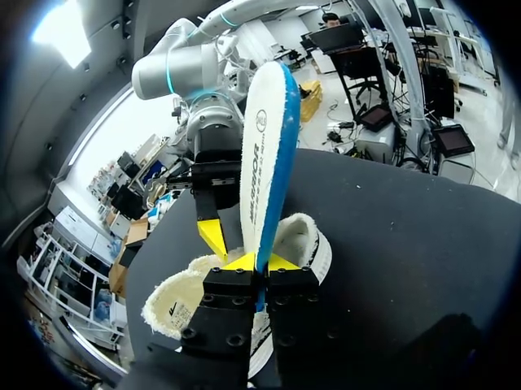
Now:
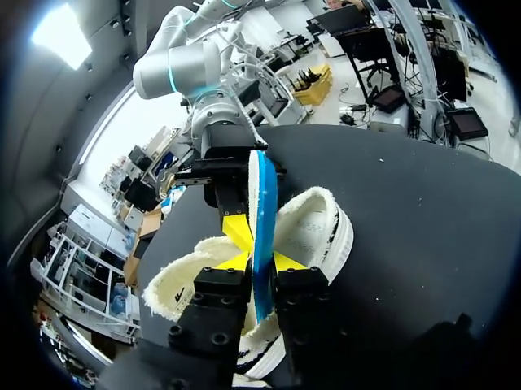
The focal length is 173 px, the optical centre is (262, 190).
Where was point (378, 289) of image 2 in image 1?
[352, 301]
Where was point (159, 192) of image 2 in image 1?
[146, 202]
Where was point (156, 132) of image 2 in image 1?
[146, 139]
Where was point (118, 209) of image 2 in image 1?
[104, 214]
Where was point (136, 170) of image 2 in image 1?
[124, 176]
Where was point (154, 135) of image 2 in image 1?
[143, 142]
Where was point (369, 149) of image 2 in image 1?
[350, 175]
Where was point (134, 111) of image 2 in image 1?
[127, 115]
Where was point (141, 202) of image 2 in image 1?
[127, 210]
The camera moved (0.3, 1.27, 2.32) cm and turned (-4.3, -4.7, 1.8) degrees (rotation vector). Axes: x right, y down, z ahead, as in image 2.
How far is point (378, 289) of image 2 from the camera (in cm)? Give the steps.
Same point in image 1: (352, 301)
Lens distortion: too large to triangulate
Depth ≈ 10.8 cm
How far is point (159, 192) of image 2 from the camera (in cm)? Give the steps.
Same point in image 1: (146, 202)
Lens distortion: too large to triangulate
Depth ≈ 130.8 cm
